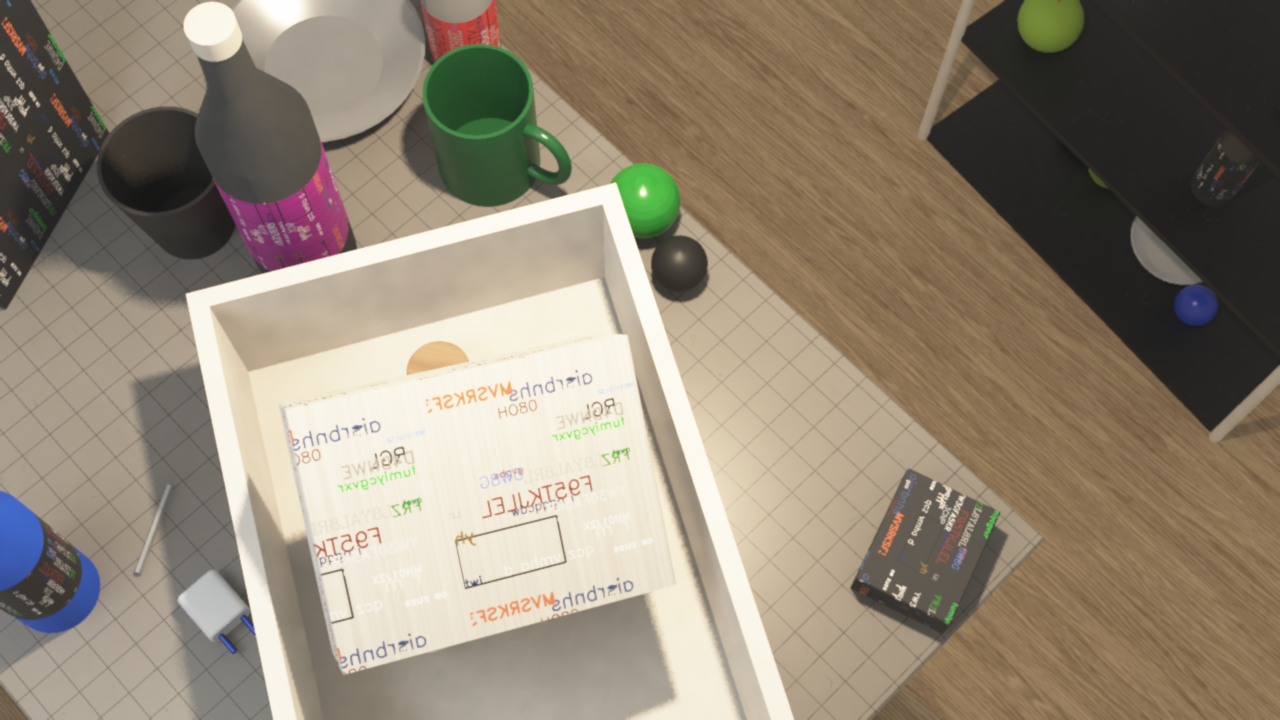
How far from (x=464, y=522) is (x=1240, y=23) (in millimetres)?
1232

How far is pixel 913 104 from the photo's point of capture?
2313 millimetres

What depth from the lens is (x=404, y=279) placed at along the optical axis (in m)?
1.083

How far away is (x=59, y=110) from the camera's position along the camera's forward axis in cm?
114.0

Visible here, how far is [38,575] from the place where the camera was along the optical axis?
0.981 meters

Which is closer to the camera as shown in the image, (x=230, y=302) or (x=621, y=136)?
(x=230, y=302)

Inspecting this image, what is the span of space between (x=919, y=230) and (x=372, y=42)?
1160mm

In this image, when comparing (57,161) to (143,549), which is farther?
(57,161)

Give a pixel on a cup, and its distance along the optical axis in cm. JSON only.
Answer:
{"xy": [164, 180], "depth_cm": 118.1}

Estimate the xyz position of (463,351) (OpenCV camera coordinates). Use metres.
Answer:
(-0.127, -0.006, 1.114)

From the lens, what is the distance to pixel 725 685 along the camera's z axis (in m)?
1.058

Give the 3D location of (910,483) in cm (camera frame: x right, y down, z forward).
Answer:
(19.0, 8.7, 108.8)

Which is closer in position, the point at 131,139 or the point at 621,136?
the point at 131,139

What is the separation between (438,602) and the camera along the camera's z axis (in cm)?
93.1

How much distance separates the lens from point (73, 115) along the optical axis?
1.161 metres

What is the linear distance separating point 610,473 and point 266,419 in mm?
307

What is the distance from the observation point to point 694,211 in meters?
2.241

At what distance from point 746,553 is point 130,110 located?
23.66 inches

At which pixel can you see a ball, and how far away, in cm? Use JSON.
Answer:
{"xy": [679, 263], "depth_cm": 113.9}
